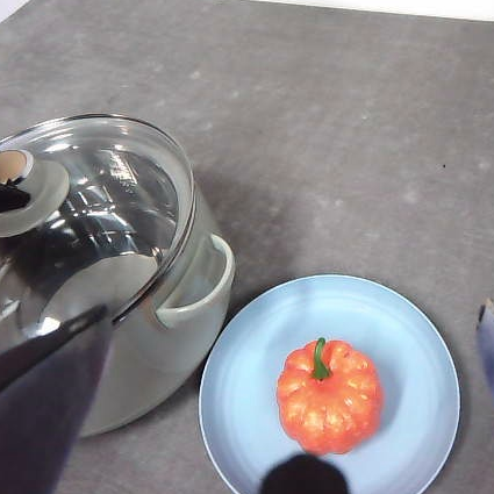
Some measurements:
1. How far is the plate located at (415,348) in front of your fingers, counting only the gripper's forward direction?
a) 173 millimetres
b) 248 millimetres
b
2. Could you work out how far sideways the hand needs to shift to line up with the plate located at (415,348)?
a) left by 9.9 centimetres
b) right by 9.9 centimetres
b
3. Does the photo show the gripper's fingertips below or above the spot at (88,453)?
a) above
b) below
a
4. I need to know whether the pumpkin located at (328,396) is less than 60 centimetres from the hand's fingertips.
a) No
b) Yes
b
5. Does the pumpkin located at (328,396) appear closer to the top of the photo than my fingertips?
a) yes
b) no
b
